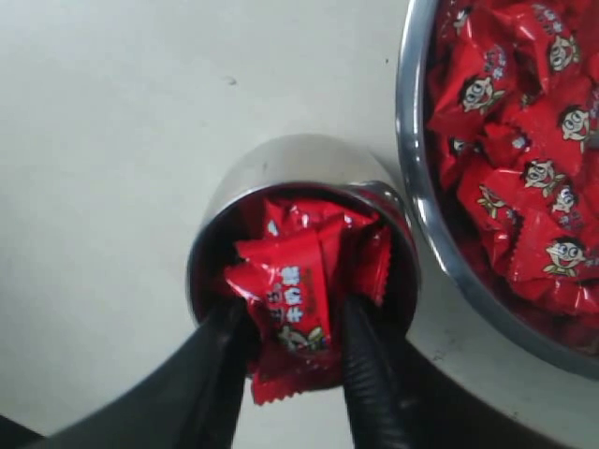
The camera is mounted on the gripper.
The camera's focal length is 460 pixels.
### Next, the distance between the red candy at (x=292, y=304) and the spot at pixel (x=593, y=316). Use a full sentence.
The segment joining the red candy at (x=292, y=304) and the spot at pixel (x=593, y=316) has a length of 14.5 cm.

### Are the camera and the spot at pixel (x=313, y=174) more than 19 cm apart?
no

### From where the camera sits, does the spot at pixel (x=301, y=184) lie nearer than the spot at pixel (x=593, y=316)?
yes

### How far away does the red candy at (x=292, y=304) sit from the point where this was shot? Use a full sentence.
The camera depth at the red candy at (x=292, y=304) is 11.8 cm.

